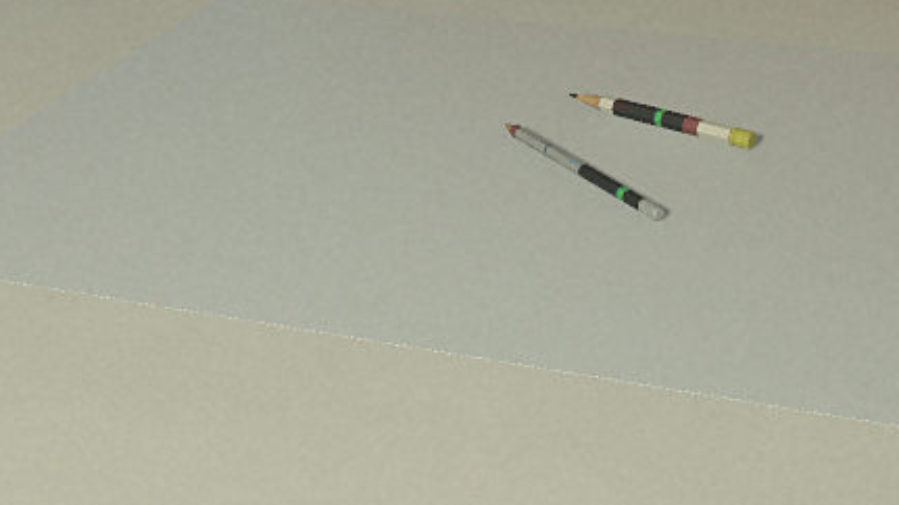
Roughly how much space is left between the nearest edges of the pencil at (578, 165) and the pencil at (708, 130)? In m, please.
About 0.05 meters
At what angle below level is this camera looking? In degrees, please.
About 26°
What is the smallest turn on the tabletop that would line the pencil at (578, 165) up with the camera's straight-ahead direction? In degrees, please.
About 29°
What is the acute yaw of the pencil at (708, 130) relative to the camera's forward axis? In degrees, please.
About 48°
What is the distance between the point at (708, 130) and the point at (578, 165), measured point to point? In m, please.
About 0.08 meters
